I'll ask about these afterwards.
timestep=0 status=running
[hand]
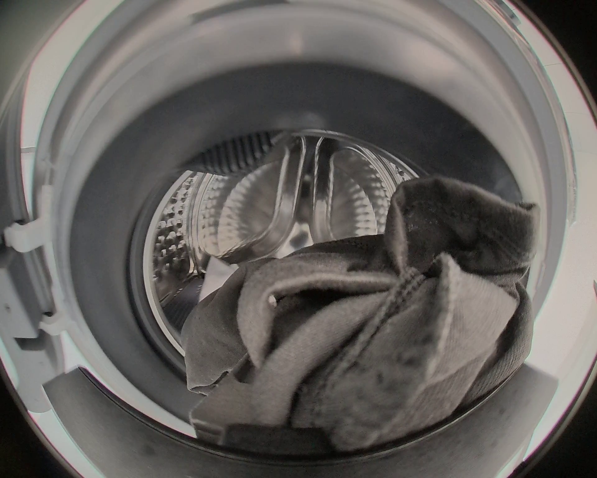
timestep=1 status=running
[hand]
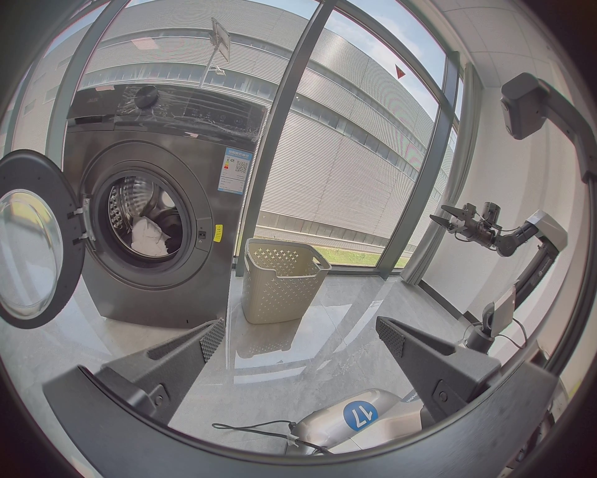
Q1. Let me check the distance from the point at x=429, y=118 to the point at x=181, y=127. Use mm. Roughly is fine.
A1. Roughly 1977 mm in a straight line.

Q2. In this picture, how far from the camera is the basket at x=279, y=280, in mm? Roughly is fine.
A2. Looks like 630 mm.

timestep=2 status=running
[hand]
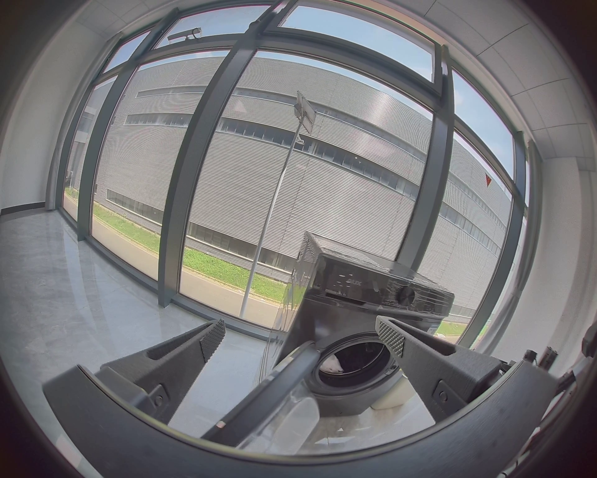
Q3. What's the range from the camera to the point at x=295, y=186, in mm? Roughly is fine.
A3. 914 mm from the camera.

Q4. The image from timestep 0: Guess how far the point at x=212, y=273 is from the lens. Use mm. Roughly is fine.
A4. The point at x=212, y=273 sits about 295 mm away.

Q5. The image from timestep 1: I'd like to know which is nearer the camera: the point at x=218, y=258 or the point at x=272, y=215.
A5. Pretty sure it's the point at x=218, y=258.

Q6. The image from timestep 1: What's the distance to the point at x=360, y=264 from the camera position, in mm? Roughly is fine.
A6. 1595 mm from the camera.

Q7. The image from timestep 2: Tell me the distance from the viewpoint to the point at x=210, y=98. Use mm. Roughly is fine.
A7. Its depth is about 693 mm.

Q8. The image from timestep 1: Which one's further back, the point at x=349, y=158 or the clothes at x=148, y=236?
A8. The point at x=349, y=158 sits farther back.

